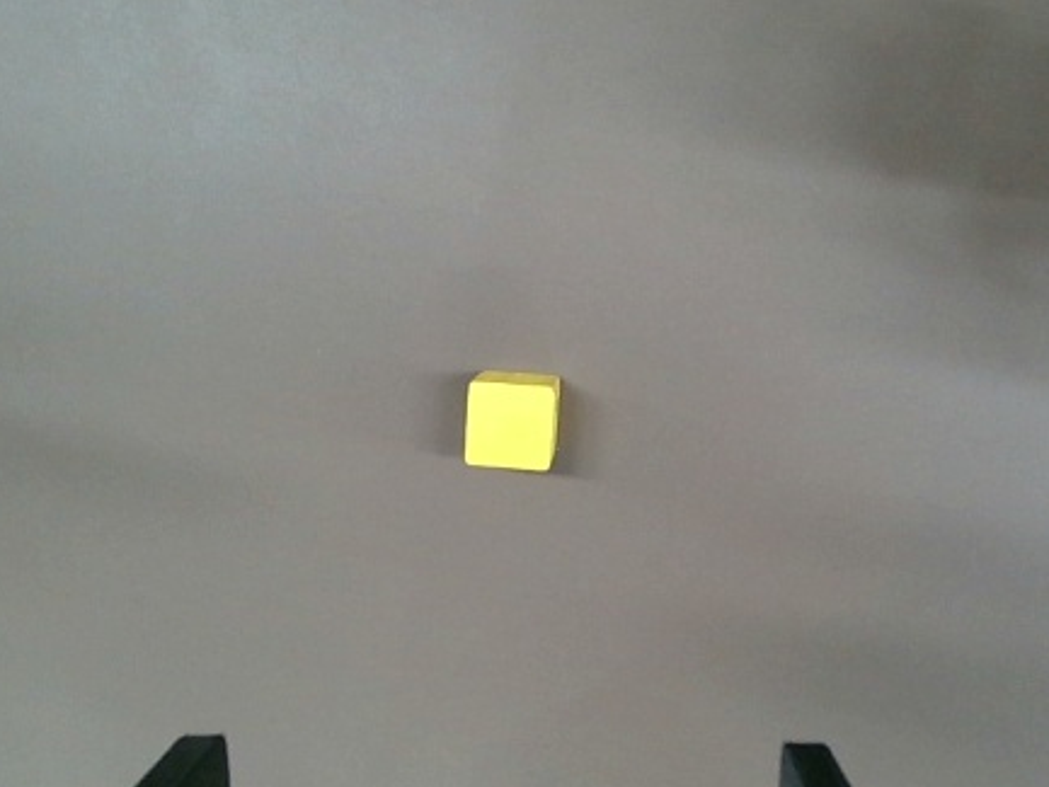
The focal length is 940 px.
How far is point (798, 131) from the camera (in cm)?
54.9
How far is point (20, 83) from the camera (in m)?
0.56
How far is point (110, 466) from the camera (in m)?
0.61
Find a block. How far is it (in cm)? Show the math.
Location: (512, 408)
Endpoints: (508, 469), (516, 375)
Size in pixels = sqrt((516 - 508)**2 + (469 - 375)**2) = 94 px
Actual size ~ 5.4 cm
Depth = focal length * actual size / size in pixels = 940 * 5.4 / 94 = 54.0 cm
